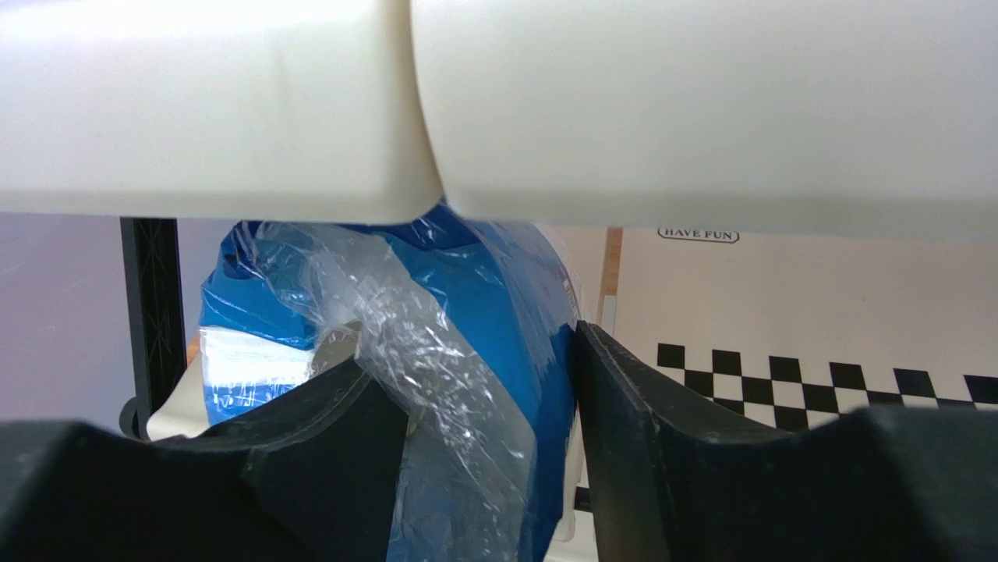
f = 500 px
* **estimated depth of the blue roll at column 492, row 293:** 11.8 centimeters.
